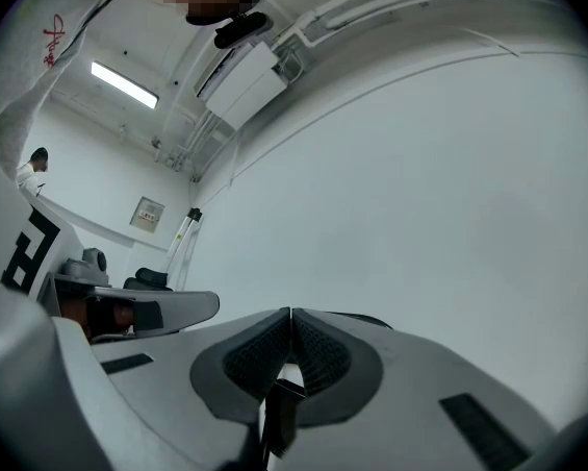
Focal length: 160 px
| depth of pixel 255,173 (millimeters) | 1228 |
| estimated depth of pixel 247,291 (millimeters) | 784 |
| pixel 202,261 distance from lens (millimeters) | 1370 |
| lens-to-pixel 225,209 distance (millimeters) | 1387 |
| pixel 244,223 camera distance (millimeters) | 1055 |
| distance pixel 255,173 to pixel 247,291 (millimeters) | 923 |
| farther target (pixel 373,248, pixel 296,146) | pixel 296,146 |
